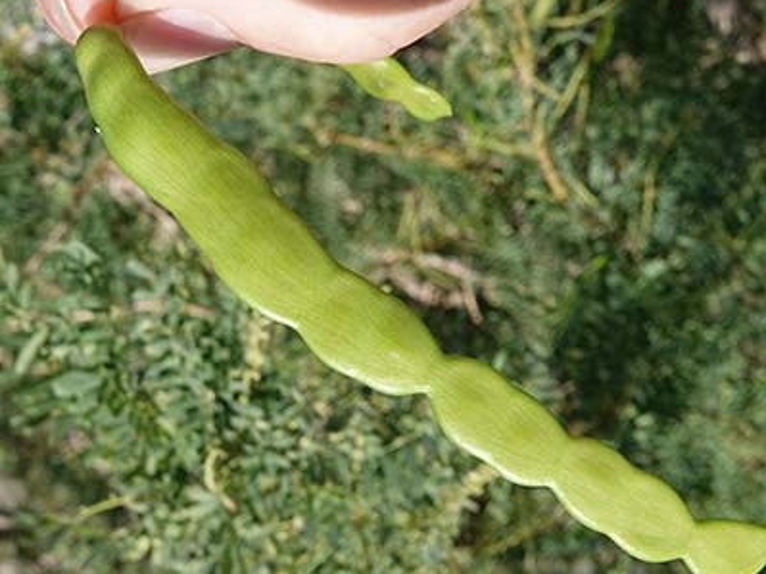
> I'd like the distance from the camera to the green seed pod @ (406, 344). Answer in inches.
~8.8 in
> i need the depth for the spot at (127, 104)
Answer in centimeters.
~22.2 cm
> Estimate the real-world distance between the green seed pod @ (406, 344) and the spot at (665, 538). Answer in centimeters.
~3.6 cm
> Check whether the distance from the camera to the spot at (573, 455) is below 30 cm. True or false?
true
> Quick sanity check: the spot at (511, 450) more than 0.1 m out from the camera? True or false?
true
